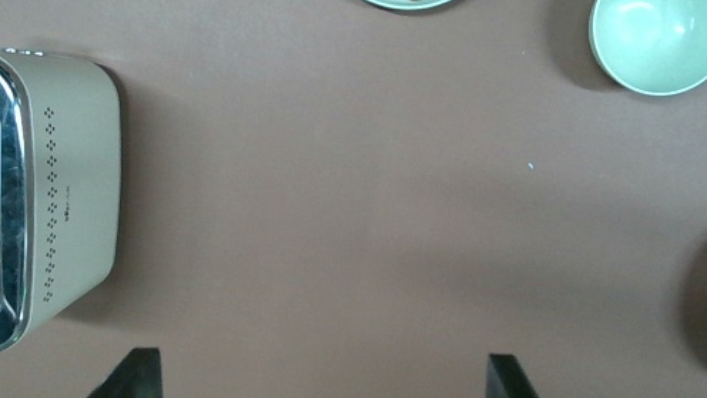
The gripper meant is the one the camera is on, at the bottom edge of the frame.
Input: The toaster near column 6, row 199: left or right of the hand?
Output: Left
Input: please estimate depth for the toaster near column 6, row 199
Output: Approx. 0.426 meters
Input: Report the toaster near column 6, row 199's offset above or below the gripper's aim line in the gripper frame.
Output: Up by 0.020 meters
